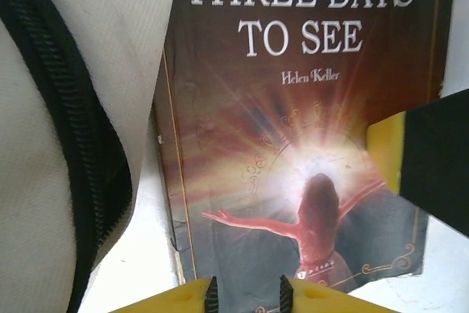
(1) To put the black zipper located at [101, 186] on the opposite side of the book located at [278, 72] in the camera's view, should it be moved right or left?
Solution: right
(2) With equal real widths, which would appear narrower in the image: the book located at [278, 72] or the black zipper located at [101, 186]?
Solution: the book
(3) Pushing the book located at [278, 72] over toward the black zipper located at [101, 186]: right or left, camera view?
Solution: left
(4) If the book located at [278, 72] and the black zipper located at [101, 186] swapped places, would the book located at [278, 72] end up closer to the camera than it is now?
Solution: yes
